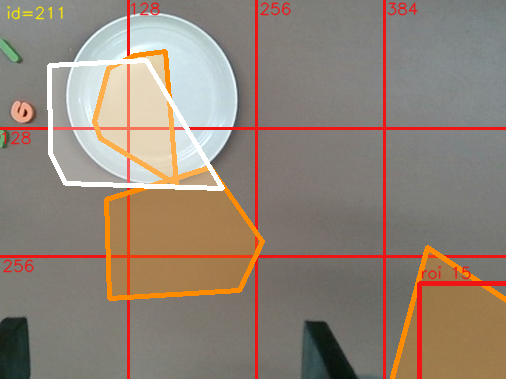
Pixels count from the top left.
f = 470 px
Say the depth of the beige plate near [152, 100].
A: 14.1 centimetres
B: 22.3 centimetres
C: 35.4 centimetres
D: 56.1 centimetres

D: 56.1 centimetres

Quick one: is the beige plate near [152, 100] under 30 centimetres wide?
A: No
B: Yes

B: Yes

